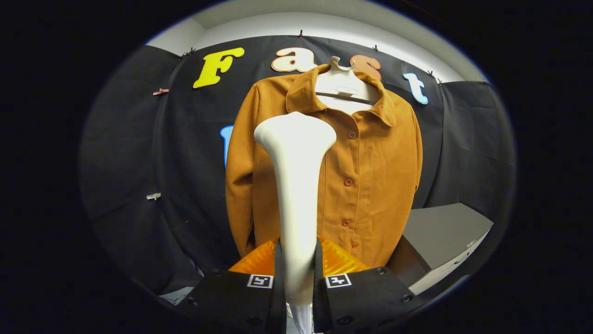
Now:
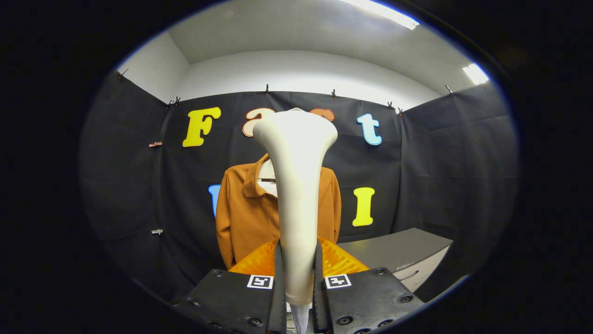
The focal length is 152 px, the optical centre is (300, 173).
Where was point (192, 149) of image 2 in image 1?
[204, 89]
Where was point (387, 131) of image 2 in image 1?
[431, 95]
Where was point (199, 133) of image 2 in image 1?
[215, 72]
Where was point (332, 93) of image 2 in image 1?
[374, 47]
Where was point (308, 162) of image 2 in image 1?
moved
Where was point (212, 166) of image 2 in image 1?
[228, 104]
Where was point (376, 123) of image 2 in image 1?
[421, 84]
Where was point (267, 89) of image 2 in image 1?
[301, 34]
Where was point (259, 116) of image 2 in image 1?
[293, 54]
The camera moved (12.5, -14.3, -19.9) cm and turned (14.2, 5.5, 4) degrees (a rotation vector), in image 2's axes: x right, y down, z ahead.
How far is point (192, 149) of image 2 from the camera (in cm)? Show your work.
In image 1: (204, 89)
Lens distortion: too large to triangulate
Estimated depth ≈ 80.7 cm
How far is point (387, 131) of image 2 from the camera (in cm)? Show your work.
In image 1: (431, 95)
Lens distortion: too large to triangulate
Estimated depth ≈ 105.1 cm
